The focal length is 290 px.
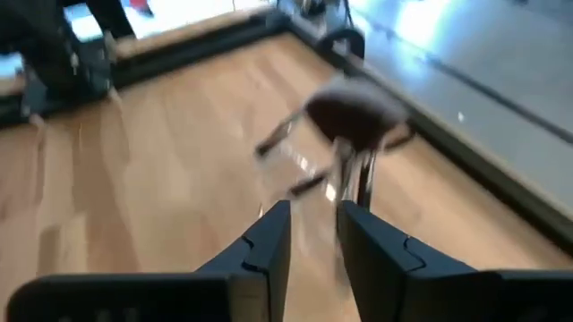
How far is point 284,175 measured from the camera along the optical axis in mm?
315

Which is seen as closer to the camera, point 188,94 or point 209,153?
point 209,153

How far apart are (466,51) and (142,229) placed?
228.0 centimetres

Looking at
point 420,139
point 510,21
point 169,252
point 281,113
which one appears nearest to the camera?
point 169,252

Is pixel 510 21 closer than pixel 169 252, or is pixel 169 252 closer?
pixel 169 252

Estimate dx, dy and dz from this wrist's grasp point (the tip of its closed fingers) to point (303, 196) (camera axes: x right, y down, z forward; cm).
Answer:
(0.1, 1.7, 18.6)

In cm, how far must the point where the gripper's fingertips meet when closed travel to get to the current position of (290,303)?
15.4

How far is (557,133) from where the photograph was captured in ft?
4.62

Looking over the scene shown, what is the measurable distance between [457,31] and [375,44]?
0.61 m

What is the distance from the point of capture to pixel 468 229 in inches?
10.06

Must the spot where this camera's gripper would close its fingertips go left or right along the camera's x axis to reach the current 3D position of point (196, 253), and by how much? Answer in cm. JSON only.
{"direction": "left", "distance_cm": 9.8}

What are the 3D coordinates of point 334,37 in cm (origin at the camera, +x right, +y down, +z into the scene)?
(6.4, -19.0, 44.3)

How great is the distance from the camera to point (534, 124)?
1.46m

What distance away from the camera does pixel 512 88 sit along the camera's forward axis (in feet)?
5.45

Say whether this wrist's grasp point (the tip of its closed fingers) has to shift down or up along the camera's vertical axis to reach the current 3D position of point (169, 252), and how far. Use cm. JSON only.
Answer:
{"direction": "down", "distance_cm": 6.6}

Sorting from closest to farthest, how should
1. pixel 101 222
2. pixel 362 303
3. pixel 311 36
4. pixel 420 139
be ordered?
1. pixel 362 303
2. pixel 101 222
3. pixel 420 139
4. pixel 311 36

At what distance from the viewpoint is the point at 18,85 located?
1.493 feet

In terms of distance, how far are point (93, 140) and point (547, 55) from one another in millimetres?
2463

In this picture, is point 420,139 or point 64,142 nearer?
point 420,139

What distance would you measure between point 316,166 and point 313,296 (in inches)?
5.28

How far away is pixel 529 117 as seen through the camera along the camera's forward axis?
58.78 inches

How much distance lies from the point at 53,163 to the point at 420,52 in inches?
85.24

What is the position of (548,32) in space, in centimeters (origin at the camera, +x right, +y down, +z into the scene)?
(177.0, -89.2, 199.8)

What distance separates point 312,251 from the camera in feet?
0.84

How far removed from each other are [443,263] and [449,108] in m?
1.78

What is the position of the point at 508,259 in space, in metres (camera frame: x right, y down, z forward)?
(0.176, 0.080, 0.236)

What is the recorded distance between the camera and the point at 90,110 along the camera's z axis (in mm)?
427
